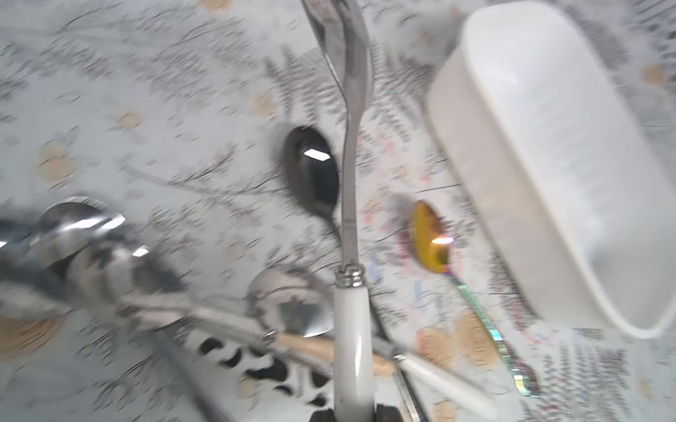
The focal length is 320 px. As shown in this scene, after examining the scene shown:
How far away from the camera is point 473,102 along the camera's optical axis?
8.82 inches

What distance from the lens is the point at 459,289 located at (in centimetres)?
23.6

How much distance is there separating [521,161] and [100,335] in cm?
24.9

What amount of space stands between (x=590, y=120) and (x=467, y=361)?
0.787 ft

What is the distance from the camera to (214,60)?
0.224 m

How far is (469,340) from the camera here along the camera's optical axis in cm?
22.5

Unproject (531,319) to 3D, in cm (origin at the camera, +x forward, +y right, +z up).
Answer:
(25.3, 15.7, -8.3)

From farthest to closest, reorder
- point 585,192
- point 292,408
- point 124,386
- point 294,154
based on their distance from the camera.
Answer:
point 585,192, point 294,154, point 292,408, point 124,386

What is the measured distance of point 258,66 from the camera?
0.772 ft

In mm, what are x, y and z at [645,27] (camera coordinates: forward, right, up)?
(580, 545, 302)

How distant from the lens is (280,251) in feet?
0.648

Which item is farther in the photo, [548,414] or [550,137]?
[550,137]

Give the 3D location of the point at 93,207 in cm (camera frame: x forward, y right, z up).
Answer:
(16.7, -12.1, 0.1)

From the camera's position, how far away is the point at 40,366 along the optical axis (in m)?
0.142

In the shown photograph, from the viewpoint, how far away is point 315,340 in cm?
18.7

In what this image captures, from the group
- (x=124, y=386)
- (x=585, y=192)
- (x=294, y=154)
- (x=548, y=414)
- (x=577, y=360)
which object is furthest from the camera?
(x=585, y=192)

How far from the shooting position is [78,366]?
0.147m

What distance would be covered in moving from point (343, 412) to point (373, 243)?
15.3 cm

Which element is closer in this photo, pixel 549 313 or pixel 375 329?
pixel 375 329

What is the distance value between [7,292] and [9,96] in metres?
0.096

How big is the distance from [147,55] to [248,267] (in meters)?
0.135

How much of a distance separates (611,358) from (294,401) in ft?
0.947

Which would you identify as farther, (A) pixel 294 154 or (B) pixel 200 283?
(A) pixel 294 154
